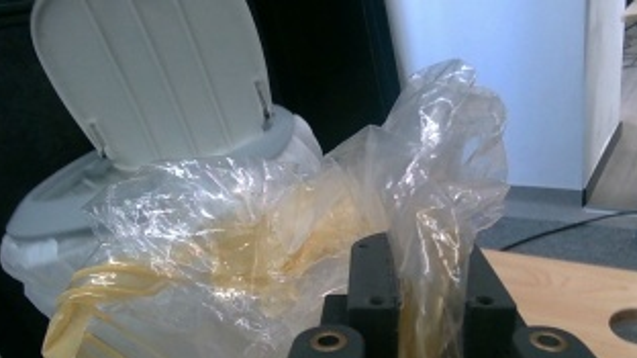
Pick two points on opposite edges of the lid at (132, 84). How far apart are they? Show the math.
Actual size ≈ 16.6 cm
Edges: (54, 84), (266, 84)
Size in pixels = 266 - 54 = 212 px
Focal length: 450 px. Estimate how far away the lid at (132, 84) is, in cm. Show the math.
Depth = focal length × actual size / size in pixels = 450 × 16.6 / 212 = 35.2 cm
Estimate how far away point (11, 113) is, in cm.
100.7
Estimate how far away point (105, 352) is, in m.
0.166
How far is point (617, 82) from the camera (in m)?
1.985
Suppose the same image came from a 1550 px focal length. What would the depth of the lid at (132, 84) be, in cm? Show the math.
Depth = focal length × actual size / size in pixels = 1550 × 16.6 / 212 = 121.4 cm
